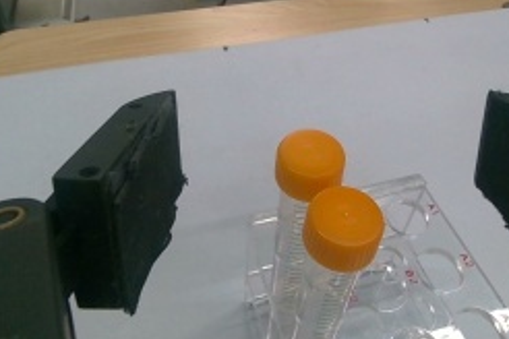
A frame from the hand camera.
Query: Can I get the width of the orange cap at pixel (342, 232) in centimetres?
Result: 1.9 cm
